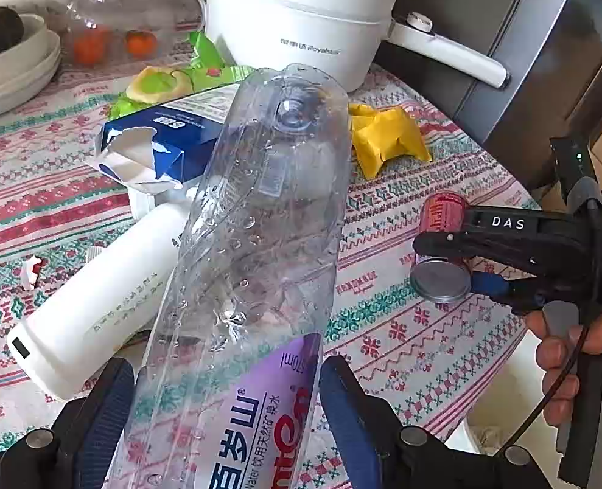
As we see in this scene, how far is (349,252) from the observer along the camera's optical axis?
0.968ft

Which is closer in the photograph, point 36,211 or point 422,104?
point 36,211

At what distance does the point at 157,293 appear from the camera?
0.18 meters

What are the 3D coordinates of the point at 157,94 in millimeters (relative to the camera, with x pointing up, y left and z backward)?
(137, 122, -298)

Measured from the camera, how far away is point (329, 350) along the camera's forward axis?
241mm

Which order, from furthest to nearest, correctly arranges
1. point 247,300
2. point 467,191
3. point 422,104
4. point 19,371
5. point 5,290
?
1. point 422,104
2. point 467,191
3. point 5,290
4. point 19,371
5. point 247,300

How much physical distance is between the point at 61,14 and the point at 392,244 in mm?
441

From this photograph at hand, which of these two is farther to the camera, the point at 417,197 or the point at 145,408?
the point at 417,197

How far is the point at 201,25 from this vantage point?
0.37 metres

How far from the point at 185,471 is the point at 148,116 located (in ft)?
0.76

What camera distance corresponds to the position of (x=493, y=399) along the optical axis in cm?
46.6

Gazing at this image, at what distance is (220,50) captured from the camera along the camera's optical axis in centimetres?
37.0

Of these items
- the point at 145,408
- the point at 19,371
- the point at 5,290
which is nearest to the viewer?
the point at 145,408

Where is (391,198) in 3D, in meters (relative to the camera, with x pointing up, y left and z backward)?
(0.044, -0.087, -0.347)

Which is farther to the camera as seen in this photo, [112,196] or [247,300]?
[112,196]

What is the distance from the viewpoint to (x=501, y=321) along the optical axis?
0.981ft

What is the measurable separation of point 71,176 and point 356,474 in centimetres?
29.6

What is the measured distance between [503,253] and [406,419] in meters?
0.12

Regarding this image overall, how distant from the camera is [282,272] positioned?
0.396ft

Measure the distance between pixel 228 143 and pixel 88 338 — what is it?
0.12 metres

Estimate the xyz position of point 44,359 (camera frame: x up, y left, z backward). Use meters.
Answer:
(-0.054, 0.119, -0.140)

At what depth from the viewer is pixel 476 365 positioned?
266 mm
